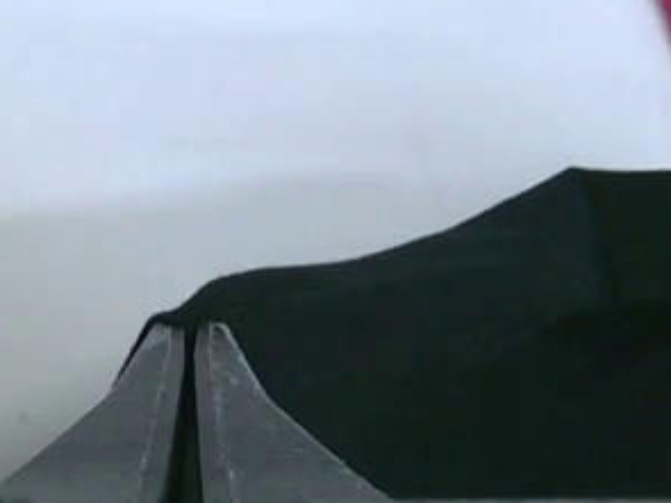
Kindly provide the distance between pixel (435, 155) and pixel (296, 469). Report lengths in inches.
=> 22.8
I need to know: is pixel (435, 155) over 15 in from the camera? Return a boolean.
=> True
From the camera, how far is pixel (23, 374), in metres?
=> 0.498
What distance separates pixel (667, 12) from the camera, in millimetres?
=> 792
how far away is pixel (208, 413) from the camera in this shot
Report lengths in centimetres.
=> 10.4
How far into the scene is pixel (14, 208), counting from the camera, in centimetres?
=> 53.5
